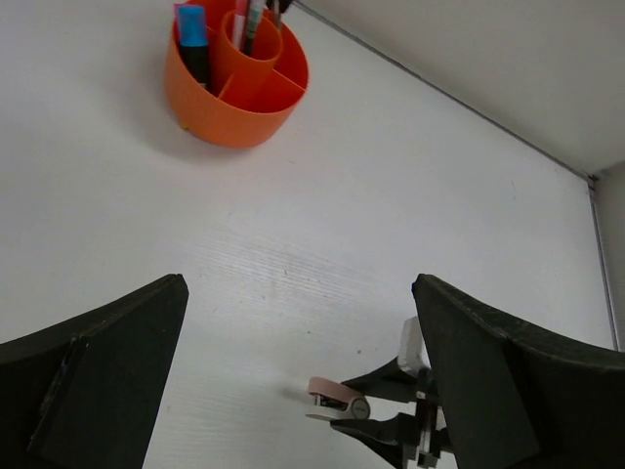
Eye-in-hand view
estimated depth of the spot at pixel column 591, row 304:
725 mm.
farther one between the spot at pixel column 257, row 69 and the spot at pixel column 349, row 262:
The spot at pixel column 349, row 262.
Euclidean the spot at pixel column 199, row 277–the spot at pixel column 185, row 164:
129 mm.
the spot at pixel column 219, row 414-the spot at pixel column 185, row 164 closer to camera:
The spot at pixel column 219, row 414.
